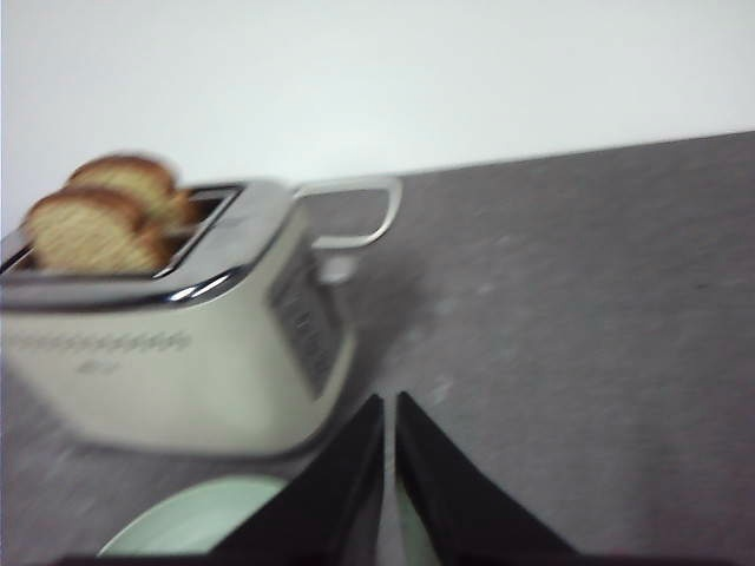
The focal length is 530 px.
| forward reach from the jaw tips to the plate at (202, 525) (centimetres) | 18.7 |
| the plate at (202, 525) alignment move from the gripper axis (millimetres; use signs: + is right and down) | [-131, 226] |
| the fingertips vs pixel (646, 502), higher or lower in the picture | higher |
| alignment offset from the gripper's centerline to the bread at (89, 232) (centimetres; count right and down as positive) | [-19.4, 2.4] |
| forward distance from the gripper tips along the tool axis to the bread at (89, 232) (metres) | 0.232 |
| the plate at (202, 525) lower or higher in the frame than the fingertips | lower |
